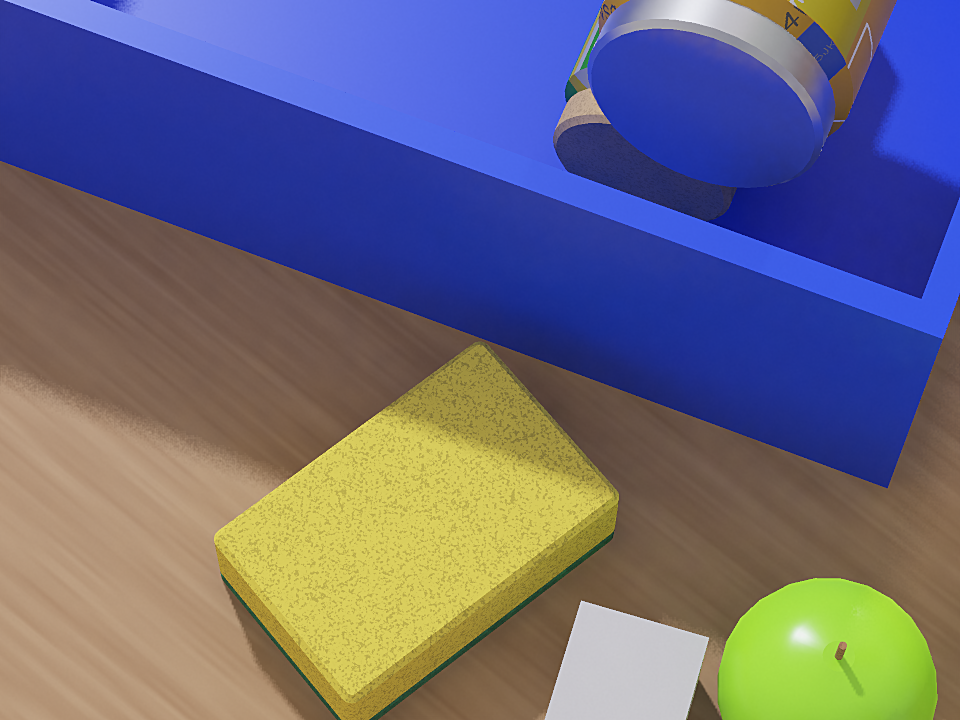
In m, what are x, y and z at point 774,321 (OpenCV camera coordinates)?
(0.089, -0.012, 0.916)

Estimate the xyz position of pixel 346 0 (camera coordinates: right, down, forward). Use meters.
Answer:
(-0.047, -0.126, 1.062)

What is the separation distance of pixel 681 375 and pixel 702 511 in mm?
47

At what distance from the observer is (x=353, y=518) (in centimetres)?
94.8

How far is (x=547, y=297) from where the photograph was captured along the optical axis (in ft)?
3.163

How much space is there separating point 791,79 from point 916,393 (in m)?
0.108

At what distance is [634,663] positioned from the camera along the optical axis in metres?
0.925

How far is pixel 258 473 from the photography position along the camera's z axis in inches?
39.09

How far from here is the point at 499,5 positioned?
1.062 m

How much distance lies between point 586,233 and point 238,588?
0.533ft

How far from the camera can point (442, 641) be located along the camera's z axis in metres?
0.939

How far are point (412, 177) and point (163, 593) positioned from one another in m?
0.163

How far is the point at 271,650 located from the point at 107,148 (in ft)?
0.570

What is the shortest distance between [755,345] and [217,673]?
0.201 metres

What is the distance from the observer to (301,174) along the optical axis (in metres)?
0.954

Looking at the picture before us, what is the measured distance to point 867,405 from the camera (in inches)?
37.13

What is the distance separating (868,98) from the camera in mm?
1049

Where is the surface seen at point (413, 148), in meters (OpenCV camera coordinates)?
(-0.020, -0.063, 0.907)
